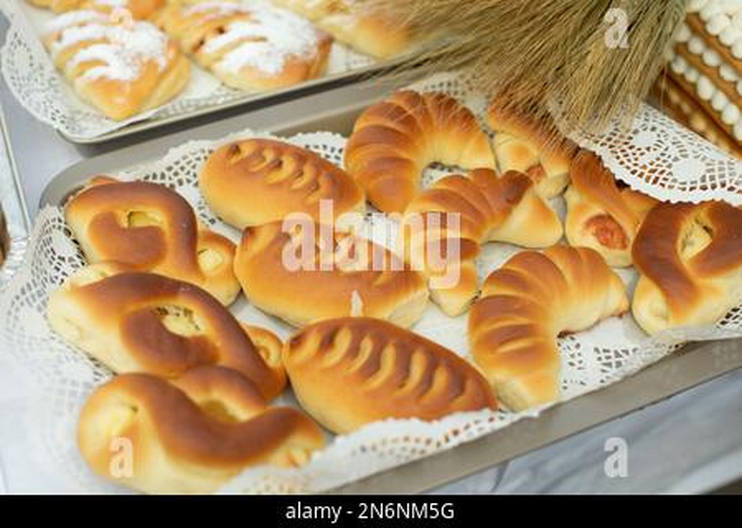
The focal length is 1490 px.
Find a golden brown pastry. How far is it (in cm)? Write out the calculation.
Location: (188, 431)
Opposite edges: (78, 431), (320, 431)
Span in the image = 320 - 78 = 242 px
Actual span ≈ 12.0 cm
Distance from the camera = focal length · actual span / span in the image = 1490 · 12.0 / 242 = 73.9 cm
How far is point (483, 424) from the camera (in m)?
0.758
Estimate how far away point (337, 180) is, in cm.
90.1
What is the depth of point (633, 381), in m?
0.811
